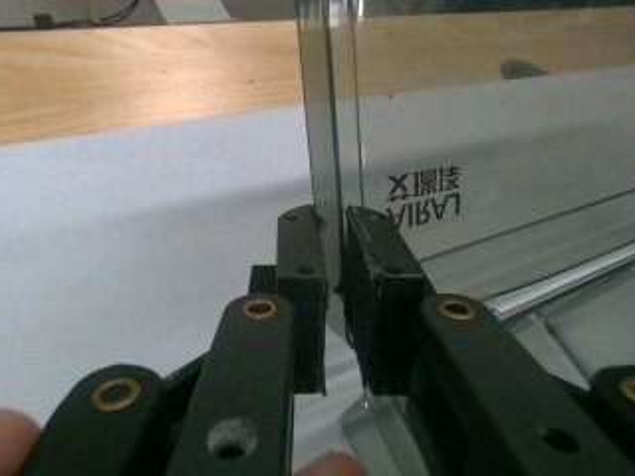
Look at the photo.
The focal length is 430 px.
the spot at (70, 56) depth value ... 9 in
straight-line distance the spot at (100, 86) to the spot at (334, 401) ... 7 in
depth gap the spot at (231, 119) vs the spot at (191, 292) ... 2 in
